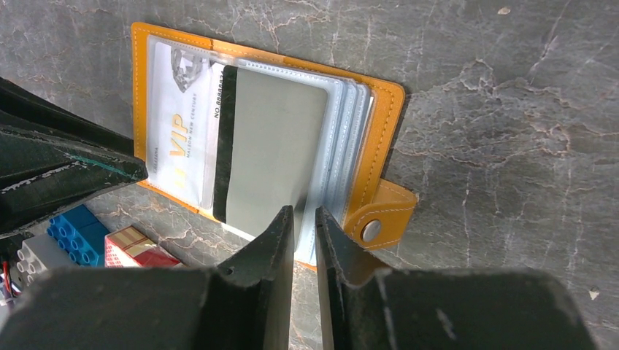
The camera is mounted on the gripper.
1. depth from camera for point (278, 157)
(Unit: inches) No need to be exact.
about 6 in
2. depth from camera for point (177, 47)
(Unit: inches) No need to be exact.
about 7 in
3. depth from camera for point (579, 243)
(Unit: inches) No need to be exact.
about 5 in
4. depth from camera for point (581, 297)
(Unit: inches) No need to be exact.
about 5 in
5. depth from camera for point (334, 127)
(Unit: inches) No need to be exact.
about 5 in
